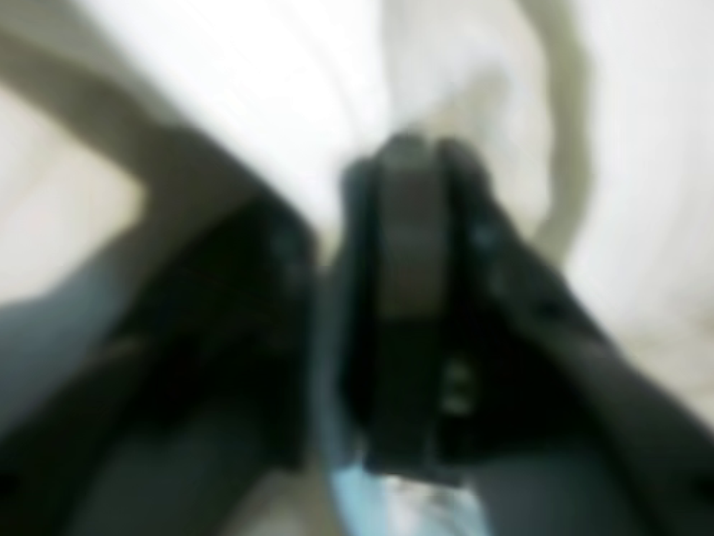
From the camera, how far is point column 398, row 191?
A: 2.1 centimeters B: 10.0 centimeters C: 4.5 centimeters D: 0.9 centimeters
B

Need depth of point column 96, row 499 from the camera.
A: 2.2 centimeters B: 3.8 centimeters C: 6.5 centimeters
C

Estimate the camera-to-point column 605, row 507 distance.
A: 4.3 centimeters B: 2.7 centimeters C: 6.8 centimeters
C

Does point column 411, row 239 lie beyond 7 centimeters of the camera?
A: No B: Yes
B

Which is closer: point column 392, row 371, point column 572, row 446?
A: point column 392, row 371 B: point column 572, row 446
B

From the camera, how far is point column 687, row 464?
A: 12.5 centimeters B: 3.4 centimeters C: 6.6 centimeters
C

